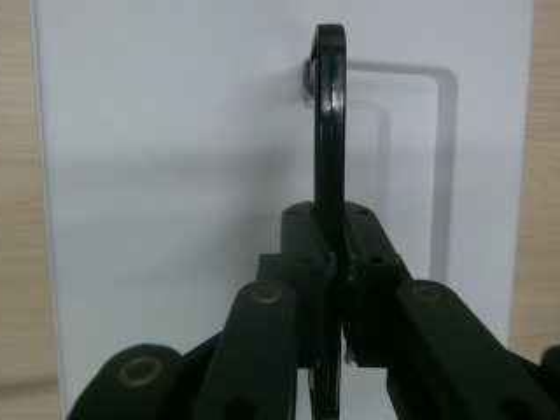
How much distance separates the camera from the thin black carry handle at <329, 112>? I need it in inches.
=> about 3 in
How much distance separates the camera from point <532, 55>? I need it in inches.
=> about 12 in
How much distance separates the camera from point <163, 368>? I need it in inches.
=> about 2 in
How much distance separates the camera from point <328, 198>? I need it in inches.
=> about 4 in
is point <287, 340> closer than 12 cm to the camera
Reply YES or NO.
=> YES
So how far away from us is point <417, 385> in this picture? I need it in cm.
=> about 6 cm
